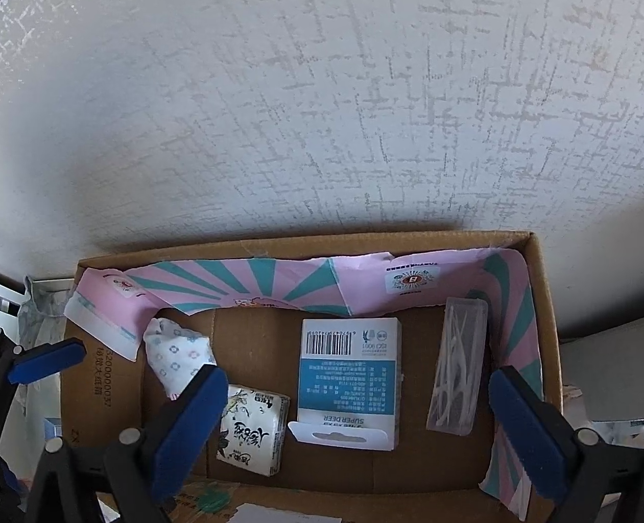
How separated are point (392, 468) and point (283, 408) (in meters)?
0.085

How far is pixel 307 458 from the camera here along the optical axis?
0.185m

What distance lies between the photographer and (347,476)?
0.176m

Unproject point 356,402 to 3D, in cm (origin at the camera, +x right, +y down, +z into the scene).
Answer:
(1.9, 8.3, 17.0)

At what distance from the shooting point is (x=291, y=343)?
212 mm

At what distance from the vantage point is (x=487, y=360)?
0.563ft

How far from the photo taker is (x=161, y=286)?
19.8 centimetres

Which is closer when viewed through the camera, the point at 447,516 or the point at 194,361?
the point at 447,516

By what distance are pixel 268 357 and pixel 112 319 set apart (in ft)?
0.446

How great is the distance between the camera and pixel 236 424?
191mm

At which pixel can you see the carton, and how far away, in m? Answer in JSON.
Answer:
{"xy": [348, 381], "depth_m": 0.175}

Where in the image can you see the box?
[547, 341]

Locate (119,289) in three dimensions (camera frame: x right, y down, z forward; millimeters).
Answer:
(-162, 19, 210)

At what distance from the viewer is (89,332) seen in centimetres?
19.1

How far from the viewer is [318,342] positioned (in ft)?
0.616

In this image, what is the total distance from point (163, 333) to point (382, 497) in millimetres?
195

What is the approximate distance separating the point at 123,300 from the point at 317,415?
17.9 centimetres

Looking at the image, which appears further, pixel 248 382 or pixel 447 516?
pixel 248 382

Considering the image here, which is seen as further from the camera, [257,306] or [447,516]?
[257,306]
